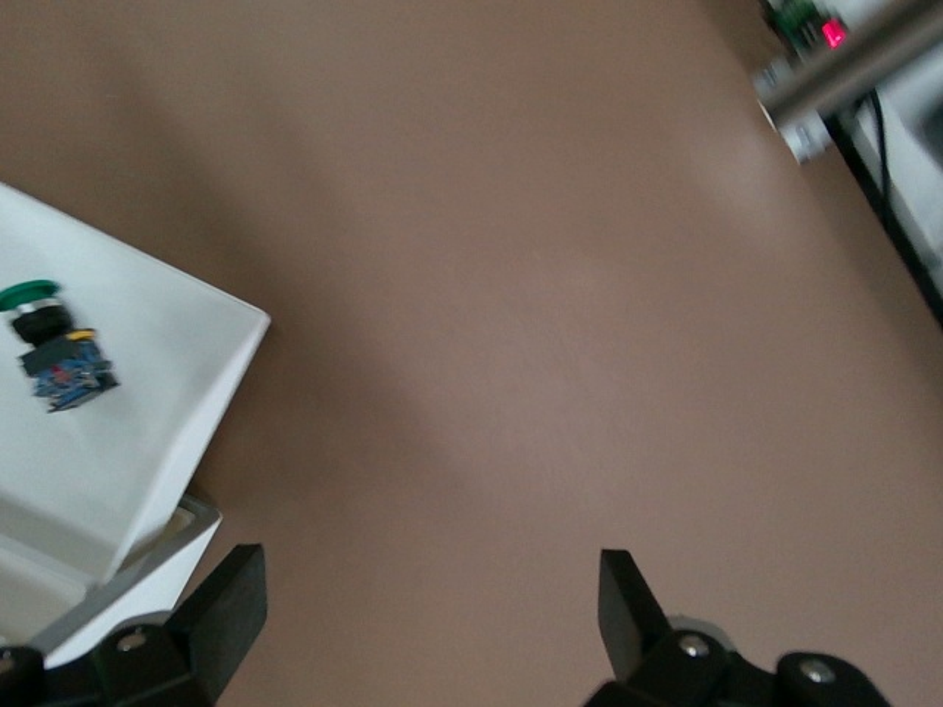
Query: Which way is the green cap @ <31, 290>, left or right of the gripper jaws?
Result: From what I can see, left.
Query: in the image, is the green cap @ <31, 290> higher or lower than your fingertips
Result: In the image, the green cap @ <31, 290> appears higher than the fingertips.
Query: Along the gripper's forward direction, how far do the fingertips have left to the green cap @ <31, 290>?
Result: Looks like 7.9 in.
